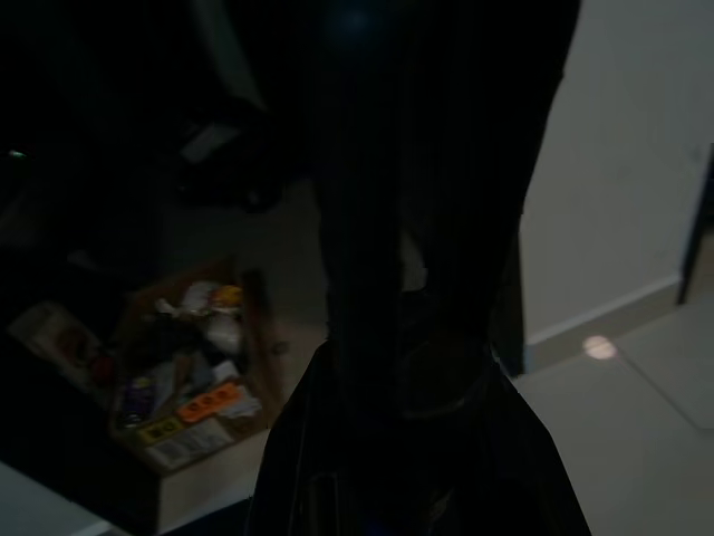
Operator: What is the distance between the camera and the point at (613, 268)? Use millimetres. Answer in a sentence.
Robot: The distance between the lens and the point at (613, 268) is 795 millimetres.
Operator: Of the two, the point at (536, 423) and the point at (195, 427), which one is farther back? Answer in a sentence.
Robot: Comparing how far the point at (536, 423) and the point at (195, 427) are from the camera, the farther is the point at (195, 427).
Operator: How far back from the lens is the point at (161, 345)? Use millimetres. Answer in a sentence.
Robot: The point at (161, 345) sits 961 millimetres from the camera.
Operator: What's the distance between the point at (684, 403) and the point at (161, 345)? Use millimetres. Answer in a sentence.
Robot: From the point at (684, 403) to the point at (161, 345) it is 1004 millimetres.
